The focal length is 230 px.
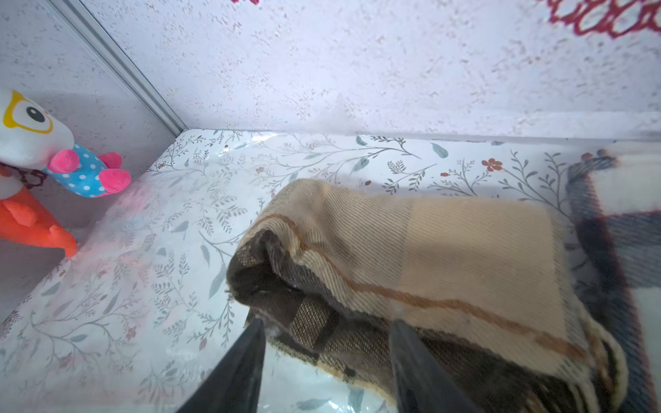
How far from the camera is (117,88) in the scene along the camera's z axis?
47.6cm

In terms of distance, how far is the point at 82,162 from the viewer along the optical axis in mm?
378

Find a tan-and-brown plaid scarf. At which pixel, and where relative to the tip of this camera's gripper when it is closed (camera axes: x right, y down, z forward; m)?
(411,250), offset (0.066, -0.016, 0.086)

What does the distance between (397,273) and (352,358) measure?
0.206ft

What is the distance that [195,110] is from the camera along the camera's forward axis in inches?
20.90

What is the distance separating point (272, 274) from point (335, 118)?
287mm

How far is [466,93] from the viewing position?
0.293 m

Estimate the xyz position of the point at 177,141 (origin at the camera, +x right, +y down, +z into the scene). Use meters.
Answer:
(-0.376, -0.144, 0.579)

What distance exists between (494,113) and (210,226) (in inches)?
16.79

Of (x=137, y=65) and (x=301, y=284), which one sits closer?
(x=301, y=284)

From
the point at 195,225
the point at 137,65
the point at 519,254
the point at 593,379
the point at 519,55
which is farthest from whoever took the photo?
the point at 137,65

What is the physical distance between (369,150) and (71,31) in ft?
1.841

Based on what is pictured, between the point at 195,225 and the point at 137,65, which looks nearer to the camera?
the point at 195,225

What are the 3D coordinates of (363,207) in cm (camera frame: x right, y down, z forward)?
(3.5, 0.4, 22.0)

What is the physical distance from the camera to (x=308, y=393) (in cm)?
19.4

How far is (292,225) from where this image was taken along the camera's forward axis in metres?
0.190

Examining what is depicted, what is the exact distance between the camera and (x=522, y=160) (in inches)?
10.56

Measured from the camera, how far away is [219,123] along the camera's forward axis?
53.1 cm
